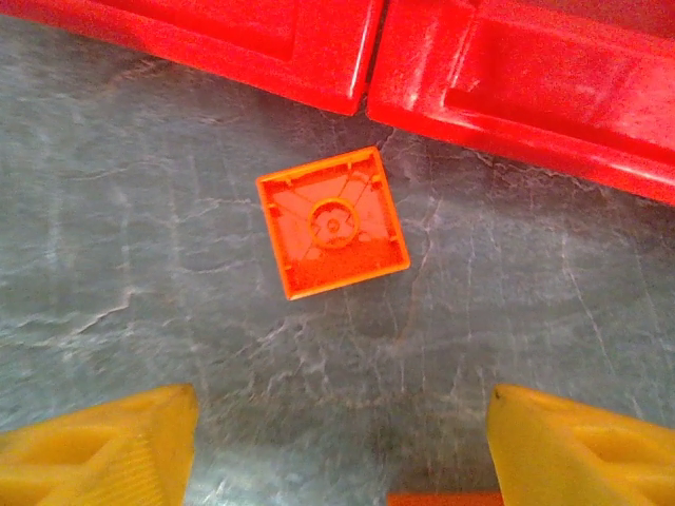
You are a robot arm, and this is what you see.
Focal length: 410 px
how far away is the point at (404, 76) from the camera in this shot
80 millimeters
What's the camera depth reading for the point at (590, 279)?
114 millimeters
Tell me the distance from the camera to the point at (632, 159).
84 millimeters
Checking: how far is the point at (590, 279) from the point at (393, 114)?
75 millimeters
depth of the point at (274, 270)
116 millimeters
